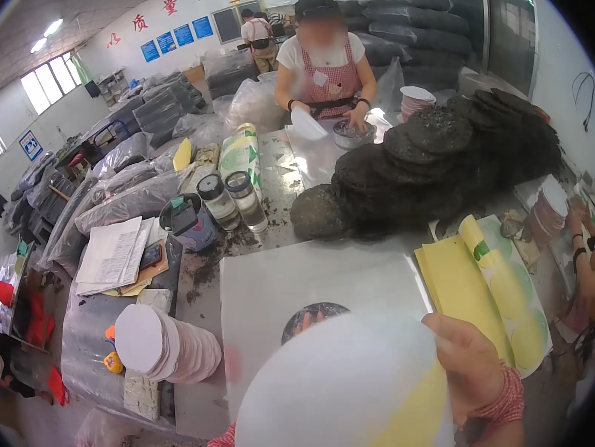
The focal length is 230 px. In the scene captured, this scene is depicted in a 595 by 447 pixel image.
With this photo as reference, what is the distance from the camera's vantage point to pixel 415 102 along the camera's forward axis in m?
0.717

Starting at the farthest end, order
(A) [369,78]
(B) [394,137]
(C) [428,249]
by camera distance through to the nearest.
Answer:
(A) [369,78], (B) [394,137], (C) [428,249]

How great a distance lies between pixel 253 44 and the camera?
240.7cm

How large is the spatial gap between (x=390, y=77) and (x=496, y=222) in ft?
4.997

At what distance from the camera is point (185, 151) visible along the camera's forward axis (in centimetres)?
84.2

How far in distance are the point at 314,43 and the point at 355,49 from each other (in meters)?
0.192

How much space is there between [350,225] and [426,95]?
678 millimetres

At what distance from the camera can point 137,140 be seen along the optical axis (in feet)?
5.919

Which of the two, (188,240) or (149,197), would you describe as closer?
(188,240)

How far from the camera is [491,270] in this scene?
42.1cm

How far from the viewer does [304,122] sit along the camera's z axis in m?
0.707

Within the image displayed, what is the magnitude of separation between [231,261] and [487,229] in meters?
0.775

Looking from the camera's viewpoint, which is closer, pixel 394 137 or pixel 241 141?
pixel 394 137

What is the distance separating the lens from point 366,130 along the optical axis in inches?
32.55

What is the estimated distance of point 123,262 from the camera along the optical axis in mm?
632

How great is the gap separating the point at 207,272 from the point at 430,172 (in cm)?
66.8

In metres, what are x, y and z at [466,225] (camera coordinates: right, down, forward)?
(0.453, 0.004, 0.487)

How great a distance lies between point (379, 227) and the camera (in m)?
0.567

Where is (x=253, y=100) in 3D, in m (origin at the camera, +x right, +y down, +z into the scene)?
(-0.341, -0.999, 1.639)

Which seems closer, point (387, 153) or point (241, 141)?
point (387, 153)

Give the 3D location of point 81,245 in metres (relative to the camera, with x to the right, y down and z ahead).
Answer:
(-1.114, 0.115, 0.776)

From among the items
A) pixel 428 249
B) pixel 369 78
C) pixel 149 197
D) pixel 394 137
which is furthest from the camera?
pixel 369 78

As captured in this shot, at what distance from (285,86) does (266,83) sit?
939mm
